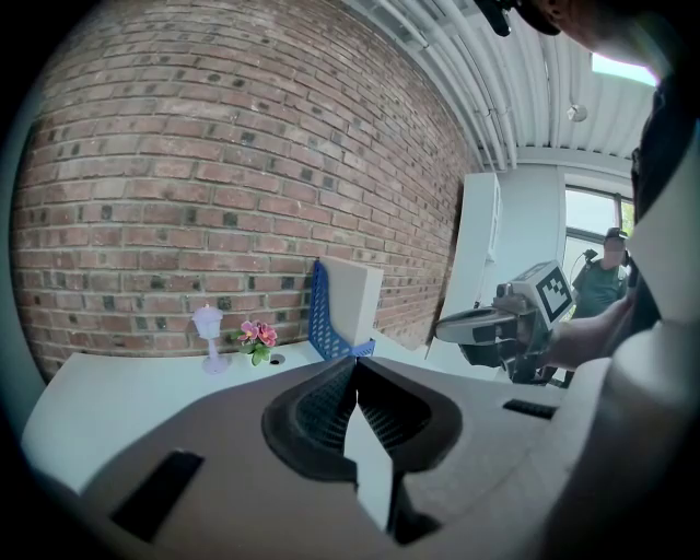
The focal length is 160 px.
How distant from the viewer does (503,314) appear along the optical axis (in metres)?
0.163

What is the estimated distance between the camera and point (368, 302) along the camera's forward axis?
0.400m

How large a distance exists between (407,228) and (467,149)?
143.2 cm

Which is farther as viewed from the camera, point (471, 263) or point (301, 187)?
point (471, 263)

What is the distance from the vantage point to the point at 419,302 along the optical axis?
3.641 ft

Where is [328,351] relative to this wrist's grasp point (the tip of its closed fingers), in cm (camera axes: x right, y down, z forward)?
(-7.8, 17.6, 37.3)

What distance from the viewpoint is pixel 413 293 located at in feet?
3.372

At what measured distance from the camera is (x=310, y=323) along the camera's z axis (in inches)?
22.95

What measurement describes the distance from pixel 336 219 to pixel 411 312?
0.822m

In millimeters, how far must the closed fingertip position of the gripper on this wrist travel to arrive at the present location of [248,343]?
376

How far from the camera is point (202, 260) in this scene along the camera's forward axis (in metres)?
0.347

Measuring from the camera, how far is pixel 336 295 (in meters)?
0.467

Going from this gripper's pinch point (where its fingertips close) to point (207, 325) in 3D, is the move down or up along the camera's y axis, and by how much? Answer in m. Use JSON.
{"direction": "down", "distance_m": 0.061}

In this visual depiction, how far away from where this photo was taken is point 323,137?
1.477 ft

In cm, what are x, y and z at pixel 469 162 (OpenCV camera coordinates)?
(123.4, -120.3, 129.1)

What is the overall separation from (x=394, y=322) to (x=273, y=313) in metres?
0.704

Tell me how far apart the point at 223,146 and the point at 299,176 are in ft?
0.765

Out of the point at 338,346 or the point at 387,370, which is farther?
the point at 338,346

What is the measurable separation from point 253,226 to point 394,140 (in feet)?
2.395

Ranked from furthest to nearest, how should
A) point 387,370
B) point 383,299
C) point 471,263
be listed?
1. point 471,263
2. point 383,299
3. point 387,370

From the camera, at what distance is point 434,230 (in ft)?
3.365

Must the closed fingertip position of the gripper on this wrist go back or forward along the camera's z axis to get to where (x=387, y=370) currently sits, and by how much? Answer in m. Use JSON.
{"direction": "back", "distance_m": 0.027}

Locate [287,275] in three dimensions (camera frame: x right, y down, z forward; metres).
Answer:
(-0.205, -0.008, 0.506)

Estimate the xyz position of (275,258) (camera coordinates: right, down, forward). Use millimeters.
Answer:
(-230, -57, 470)

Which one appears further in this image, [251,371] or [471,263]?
[471,263]

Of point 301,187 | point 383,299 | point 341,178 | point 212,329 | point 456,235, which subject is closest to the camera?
point 212,329

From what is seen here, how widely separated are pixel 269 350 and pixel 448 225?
1.387 meters
